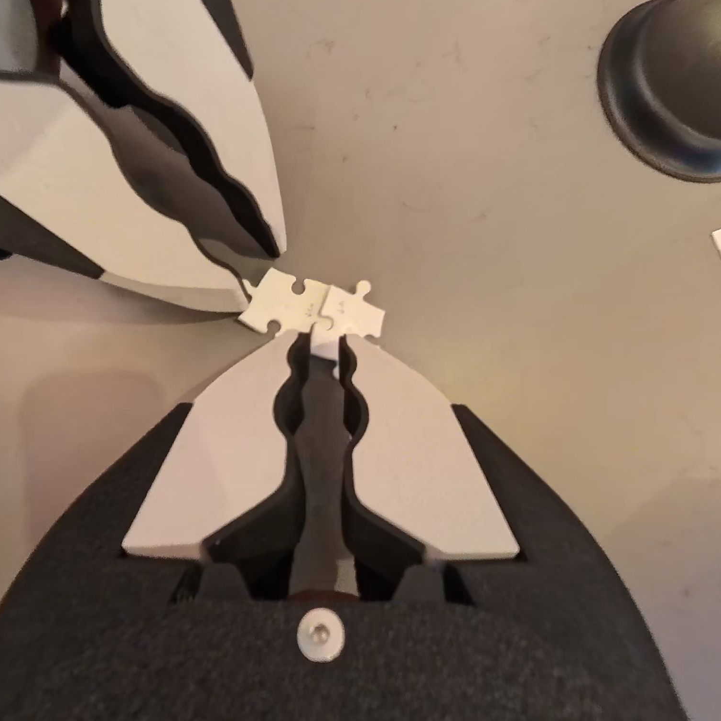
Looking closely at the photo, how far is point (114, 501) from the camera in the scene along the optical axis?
6.5 cm

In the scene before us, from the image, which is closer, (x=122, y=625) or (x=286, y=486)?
(x=122, y=625)

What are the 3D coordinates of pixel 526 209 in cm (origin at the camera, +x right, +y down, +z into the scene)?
(7.1, -6.5, 17.6)

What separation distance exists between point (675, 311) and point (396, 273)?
0.123 meters

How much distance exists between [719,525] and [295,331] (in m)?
0.190

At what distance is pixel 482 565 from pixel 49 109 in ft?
0.402

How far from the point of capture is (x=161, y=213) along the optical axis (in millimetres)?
102

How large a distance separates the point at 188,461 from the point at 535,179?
182 millimetres

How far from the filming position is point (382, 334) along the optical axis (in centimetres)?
15.9

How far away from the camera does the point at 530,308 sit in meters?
0.171

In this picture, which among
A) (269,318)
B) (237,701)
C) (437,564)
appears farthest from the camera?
(269,318)

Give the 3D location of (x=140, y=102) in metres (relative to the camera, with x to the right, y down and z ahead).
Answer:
(-0.058, -0.068, 0.098)

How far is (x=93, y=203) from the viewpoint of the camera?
3.49 inches

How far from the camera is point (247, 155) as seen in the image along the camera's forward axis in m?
0.117

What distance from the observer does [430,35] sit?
0.589 ft

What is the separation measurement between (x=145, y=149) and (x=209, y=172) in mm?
64

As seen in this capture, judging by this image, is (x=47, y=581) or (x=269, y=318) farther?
(x=269, y=318)

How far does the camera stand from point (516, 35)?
18.6 cm

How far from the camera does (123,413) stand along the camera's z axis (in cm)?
13.9

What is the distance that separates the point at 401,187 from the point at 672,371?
0.456 ft

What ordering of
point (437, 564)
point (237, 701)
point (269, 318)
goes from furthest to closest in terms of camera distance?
1. point (269, 318)
2. point (437, 564)
3. point (237, 701)

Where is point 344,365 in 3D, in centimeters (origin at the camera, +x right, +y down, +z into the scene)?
(-0.6, 0.2, 11.7)
